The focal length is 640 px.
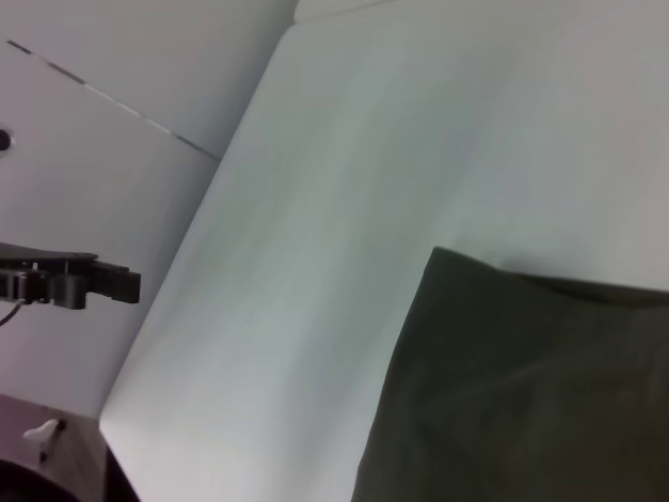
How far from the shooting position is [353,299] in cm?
52.8

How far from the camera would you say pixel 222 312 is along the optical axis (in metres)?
0.702

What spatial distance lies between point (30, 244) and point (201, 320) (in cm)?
26.3

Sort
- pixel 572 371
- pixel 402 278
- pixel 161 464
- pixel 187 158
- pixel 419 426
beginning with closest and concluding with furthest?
pixel 572 371
pixel 419 426
pixel 402 278
pixel 161 464
pixel 187 158

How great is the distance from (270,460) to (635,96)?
378mm

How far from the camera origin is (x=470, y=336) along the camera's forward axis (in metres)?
0.411

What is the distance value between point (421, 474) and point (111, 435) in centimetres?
51.9

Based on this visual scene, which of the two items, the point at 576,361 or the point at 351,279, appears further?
the point at 351,279

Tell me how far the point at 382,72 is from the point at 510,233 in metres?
0.281

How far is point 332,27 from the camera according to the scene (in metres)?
0.771

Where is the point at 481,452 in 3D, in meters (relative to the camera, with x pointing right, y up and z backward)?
(0.084, -0.115, -0.370)

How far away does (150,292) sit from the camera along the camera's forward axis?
0.901 meters

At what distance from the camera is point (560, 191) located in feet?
1.324

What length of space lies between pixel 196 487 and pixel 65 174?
1.476 ft

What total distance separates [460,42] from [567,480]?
37.3 centimetres

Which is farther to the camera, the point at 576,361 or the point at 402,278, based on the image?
the point at 402,278

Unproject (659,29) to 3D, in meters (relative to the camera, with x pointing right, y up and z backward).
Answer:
(0.199, 0.135, -0.395)

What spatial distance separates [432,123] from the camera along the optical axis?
0.538 meters

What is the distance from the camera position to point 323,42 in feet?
2.540

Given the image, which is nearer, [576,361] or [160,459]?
[576,361]

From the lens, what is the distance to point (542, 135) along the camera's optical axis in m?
0.435

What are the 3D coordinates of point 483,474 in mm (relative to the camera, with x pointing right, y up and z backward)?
(84, -125, -364)

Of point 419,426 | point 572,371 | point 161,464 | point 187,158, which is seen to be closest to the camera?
point 572,371
